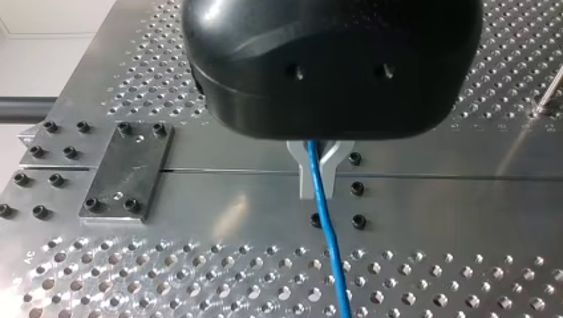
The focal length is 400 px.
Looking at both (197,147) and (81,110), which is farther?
(81,110)

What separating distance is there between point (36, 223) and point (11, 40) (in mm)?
1784

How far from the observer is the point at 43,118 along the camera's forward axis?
0.434 m

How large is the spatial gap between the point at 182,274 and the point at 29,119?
291 mm

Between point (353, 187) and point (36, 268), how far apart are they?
0.775 feet

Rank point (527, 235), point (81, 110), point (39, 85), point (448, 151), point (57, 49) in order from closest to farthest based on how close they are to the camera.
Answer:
point (527, 235) < point (448, 151) < point (81, 110) < point (39, 85) < point (57, 49)

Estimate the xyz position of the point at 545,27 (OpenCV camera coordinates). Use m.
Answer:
(0.280, -0.156, 0.435)

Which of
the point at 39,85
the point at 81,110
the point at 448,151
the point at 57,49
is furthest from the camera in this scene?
the point at 57,49

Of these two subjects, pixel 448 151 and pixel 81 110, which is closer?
pixel 448 151

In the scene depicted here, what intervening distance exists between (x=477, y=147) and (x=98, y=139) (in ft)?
1.066

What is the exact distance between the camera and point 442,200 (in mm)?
305

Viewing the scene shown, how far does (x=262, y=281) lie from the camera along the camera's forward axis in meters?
0.271

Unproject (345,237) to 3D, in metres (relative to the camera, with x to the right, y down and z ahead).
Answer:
(0.043, 0.048, 0.289)

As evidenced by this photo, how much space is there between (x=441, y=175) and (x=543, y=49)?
0.687 feet

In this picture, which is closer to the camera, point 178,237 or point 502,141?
point 178,237

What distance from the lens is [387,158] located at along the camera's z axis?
1.092 feet

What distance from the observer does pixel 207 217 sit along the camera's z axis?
0.997ft

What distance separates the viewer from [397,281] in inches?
10.53

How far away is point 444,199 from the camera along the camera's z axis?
0.306 meters

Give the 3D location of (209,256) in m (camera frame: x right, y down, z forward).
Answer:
(-0.054, 0.060, 0.284)

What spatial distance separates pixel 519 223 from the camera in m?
0.291

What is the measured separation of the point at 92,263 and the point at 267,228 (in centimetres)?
12.5

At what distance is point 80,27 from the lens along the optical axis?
1.620m
